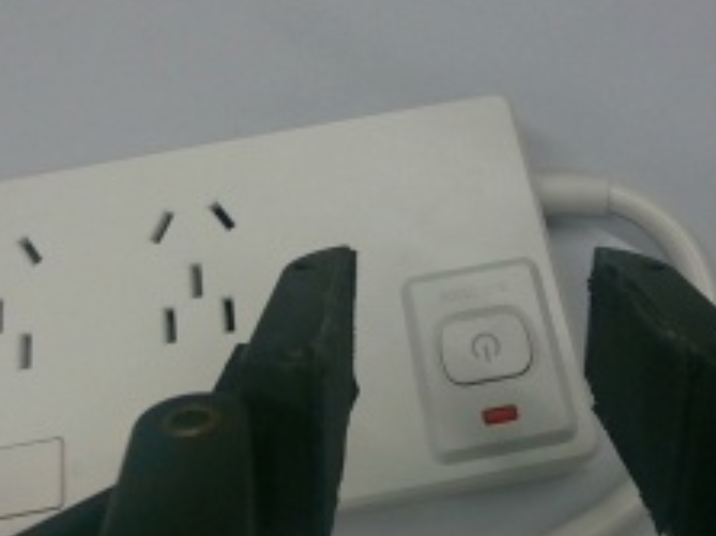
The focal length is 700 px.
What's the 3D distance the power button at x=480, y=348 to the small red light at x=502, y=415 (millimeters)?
About 14 millimeters apart.
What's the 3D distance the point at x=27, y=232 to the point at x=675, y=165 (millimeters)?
About 161 millimeters apart.
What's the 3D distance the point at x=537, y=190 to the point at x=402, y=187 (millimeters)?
About 35 millimeters apart.
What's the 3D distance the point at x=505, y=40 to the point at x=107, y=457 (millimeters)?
About 150 millimeters apart.
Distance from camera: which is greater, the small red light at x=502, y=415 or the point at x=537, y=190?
That would be the point at x=537, y=190.
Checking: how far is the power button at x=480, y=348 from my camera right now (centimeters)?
It's 14.1 centimeters away.
